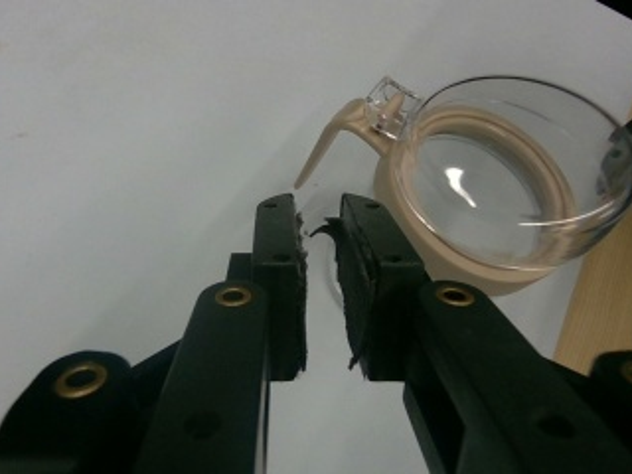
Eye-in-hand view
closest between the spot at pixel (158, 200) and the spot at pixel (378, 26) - The spot at pixel (158, 200)
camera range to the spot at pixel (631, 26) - 18 inches
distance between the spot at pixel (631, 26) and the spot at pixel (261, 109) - 17 inches
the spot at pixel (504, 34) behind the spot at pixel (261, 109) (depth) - 5 inches
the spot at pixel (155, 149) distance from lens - 10 inches
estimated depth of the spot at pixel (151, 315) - 8 inches
